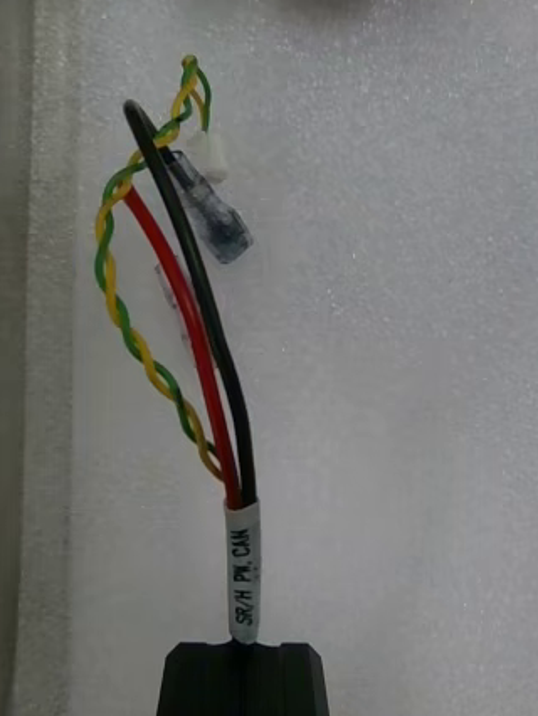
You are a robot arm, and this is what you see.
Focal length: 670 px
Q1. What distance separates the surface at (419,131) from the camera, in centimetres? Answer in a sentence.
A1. The surface at (419,131) appears at a camera distance of 12 centimetres.

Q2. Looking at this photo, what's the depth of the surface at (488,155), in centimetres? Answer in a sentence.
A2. The distance from the camera to the surface at (488,155) is 12 centimetres.

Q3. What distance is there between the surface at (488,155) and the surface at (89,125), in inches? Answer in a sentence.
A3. The direct distance between the surface at (488,155) and the surface at (89,125) works out to 3 inches.

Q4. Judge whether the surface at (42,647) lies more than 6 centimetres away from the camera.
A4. Yes

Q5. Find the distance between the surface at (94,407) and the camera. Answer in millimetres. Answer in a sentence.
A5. The camera is separated from the surface at (94,407) by 136 millimetres.

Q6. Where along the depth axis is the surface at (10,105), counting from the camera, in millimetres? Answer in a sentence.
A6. From the lens, the surface at (10,105) is about 119 millimetres away.

